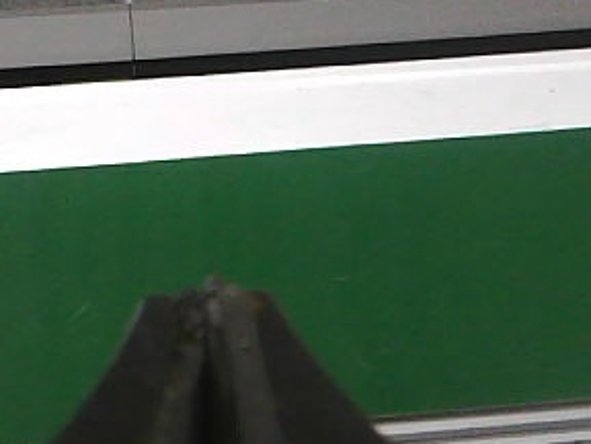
Operator: Please report the distance between the lens and the surface at (48, 399). In metres, please.
Robot: 0.361
Operator: the depth at the surface at (509, 118)? In metres, please.
Robot: 0.613
Operator: Using depth, how far is the surface at (198, 358) from the surface at (509, 118)? In metres, please.
Robot: 0.540
Operator: how far apart the surface at (48, 399) and the surface at (493, 149)
In metres, please.
Robot: 0.234
Operator: Distance between the surface at (140, 97) and the surface at (156, 266) please
In metres, please.
Robot: 0.228
Operator: the surface at (198, 358) further than 0.04 m from cam
Robot: yep
Operator: Which sits closer to the camera, the surface at (156, 266) or the surface at (427, 144), in this frame?
Robot: surface at (156, 266)
Operator: Where along the depth axis is the surface at (140, 97), counting from the camera? In metres, please.
Robot: 0.617
